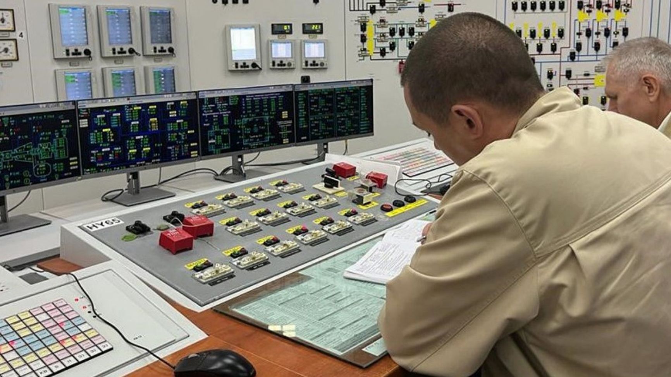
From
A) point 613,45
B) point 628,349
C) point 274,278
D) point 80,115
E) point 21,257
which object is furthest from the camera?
point 613,45

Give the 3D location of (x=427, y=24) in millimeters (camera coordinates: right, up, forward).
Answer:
(721, 1284, 4934)

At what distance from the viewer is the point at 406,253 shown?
5.61ft

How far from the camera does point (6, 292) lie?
4.38 feet

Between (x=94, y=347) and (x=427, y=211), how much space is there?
1.23m

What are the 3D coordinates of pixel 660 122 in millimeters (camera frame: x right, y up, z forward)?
(1158, 235, 2246)

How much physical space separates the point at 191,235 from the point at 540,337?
986 millimetres

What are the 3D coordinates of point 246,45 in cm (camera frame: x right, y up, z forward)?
(-64, 103, 456)

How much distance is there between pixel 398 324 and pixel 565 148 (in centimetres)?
42

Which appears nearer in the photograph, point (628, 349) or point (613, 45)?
point (628, 349)

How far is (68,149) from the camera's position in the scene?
104 inches

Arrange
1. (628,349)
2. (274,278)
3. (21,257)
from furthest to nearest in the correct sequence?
(21,257) → (274,278) → (628,349)

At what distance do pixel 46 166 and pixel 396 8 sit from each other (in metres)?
3.09

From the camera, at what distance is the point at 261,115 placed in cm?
330

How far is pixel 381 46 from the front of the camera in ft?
16.1

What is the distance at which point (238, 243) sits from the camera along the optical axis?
1731 millimetres

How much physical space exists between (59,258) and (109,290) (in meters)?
0.51

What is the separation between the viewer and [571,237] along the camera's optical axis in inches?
39.3

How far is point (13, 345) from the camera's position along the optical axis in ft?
3.86

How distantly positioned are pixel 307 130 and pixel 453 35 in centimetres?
241

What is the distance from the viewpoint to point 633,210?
1.02 meters

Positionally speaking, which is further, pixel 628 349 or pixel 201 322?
pixel 201 322

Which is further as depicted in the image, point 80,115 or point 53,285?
point 80,115
